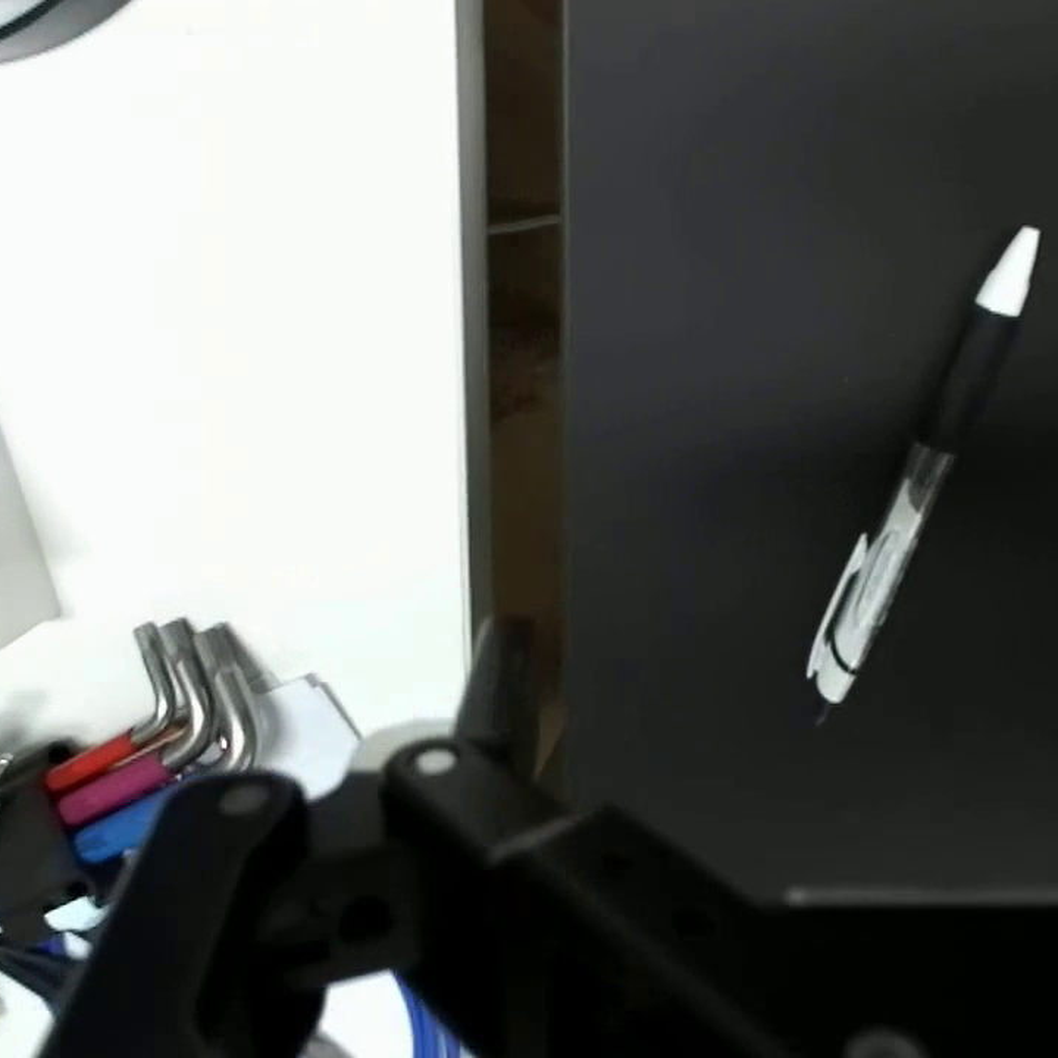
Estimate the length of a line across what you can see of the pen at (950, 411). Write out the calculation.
True size ~ 12.9 cm
Edge pixels: (817, 690), (1037, 231)
Size in pixels = sqrt((1037 - 817)**2 + (690 - 231)**2) = 509 px
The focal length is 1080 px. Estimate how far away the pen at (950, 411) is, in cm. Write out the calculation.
Distance = focal length * true size / size in pixels = 1080 * 12.9 / 509 = 27.4 cm
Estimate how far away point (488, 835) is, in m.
0.100
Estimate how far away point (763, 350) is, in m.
0.269
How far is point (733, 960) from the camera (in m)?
0.079
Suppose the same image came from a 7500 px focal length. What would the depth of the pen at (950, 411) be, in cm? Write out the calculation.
Distance = focal length * true size / size in pixels = 7500 * 12.9 / 509 = 190.1 cm
